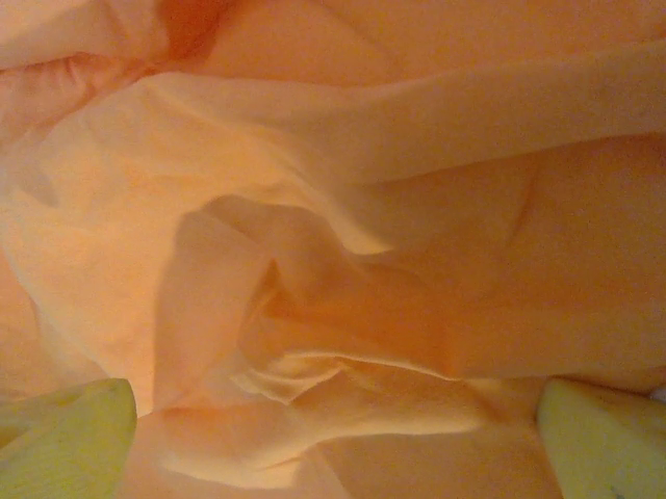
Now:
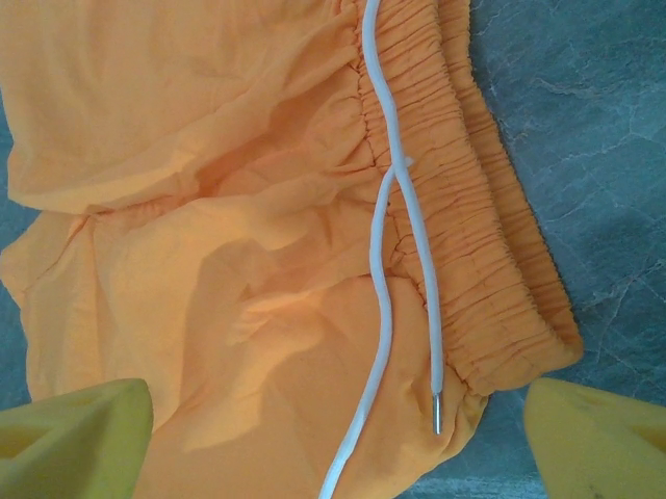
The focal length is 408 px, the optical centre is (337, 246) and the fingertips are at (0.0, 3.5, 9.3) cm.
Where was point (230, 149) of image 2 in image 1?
out of view
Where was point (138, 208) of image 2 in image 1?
[39, 72]
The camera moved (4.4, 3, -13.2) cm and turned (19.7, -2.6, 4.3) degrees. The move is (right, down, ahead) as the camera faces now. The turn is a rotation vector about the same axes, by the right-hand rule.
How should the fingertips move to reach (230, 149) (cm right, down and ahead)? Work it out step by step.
Match in image 1: out of view, so can't triangulate
Depth by eye ≈ 21.6 cm
Right of the camera = (x − centre x) × depth ÷ focal length = (230 − 337) × 21.6 ÷ 408 = -5.7 cm
Down from the camera = (y − centre y) × depth ÷ focal length = (149 − 246) × 21.6 ÷ 408 = -5.1 cm
From the fingertips = (right, down, depth) − fingertips = (-5.7, -5.1, 21.6) − (0.0, 3.5, 9.3) = (-5.7, -8.6, 12.3) cm
Would the fingertips close on that exact spot? no
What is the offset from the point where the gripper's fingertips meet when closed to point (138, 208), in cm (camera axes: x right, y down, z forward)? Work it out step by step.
Match in image 1: (39, 72)
Lens distortion: small
With the camera's turn undone = (39, 72) rotated by (-19.7, 2.6, -4.3) degrees = (80, 244)
Disparity in x = 80 − 138 = -58 px
Pixels from centre = 80 − 337 = -257 px
Depth = (focal length × move right − pixels from centre × move ahead) ÷ disparity = (408 × 4.4 − (-257) × (-13.2)) ÷ (-58) = (1795.2 − 3392.4) ÷ (-58) = -1597.2 ÷ (-58) = 27.5 cm
Right of the camera = (x − centre x) × depth ÷ focal length = (138 − 337) × 27.5 ÷ 408 = -13.4 cm
Down from the camera = (y − centre y) × depth ÷ focal length = (208 − 246) × 27.5 ÷ 408 = -2.6 cm
From the fingertips = (right, down, depth) − fingertips = (-13.4, -2.6, 27.5) − (0.0, 3.5, 9.3) = (-13.4, -6.1, 18.2) cm
Would the fingertips close on that exact spot? no
